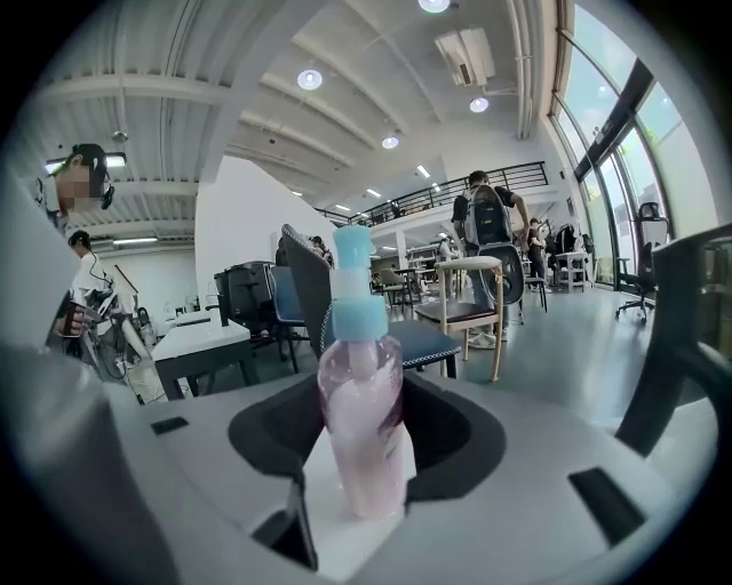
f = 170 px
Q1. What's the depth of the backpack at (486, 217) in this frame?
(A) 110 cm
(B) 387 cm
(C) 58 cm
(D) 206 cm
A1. A

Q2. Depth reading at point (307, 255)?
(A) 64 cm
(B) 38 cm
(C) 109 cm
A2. B

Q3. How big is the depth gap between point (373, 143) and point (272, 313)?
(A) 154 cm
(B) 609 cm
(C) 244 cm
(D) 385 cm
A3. D

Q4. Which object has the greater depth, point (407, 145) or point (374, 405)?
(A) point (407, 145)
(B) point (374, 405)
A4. A

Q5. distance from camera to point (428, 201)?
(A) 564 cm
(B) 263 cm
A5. A

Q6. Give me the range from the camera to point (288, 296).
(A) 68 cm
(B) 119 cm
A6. B

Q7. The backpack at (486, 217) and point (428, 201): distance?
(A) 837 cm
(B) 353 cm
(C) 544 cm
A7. C

